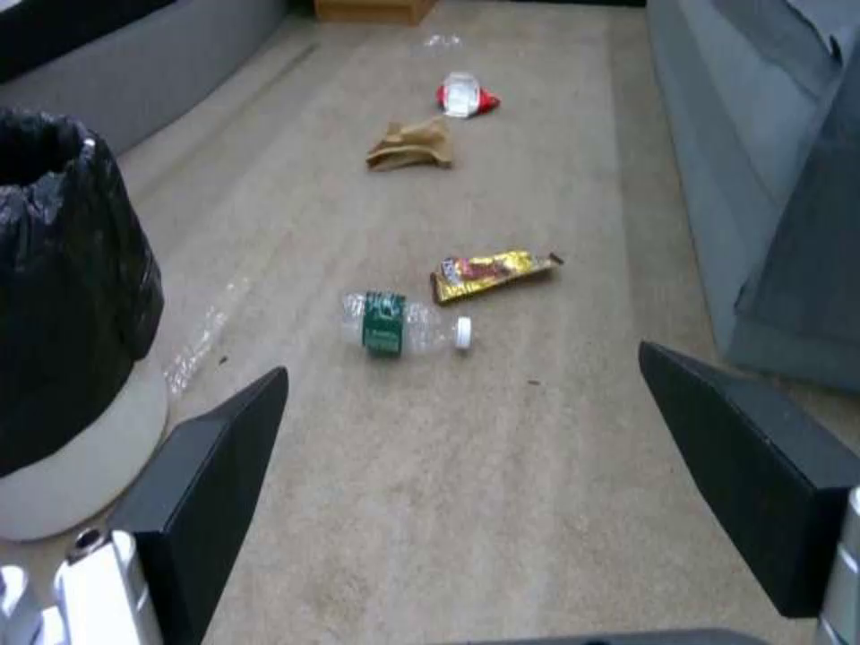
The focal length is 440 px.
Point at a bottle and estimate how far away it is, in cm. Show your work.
Location: (383, 323)
Edges: (342, 318), (471, 332)
Size in pixels = sqrt((471 - 342)^2 + (332 - 318)^2) = 130 px
True size ≈ 17.2 cm
Depth = focal length * true size / size in pixels = 440 * 17.2 / 130 = 58.2 cm
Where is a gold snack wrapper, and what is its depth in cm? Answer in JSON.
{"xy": [461, 276], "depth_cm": 69.0}
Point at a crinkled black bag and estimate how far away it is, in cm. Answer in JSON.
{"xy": [81, 301], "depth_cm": 38.7}
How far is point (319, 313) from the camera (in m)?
0.671
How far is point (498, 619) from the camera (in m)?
0.403
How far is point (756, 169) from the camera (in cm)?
49.0
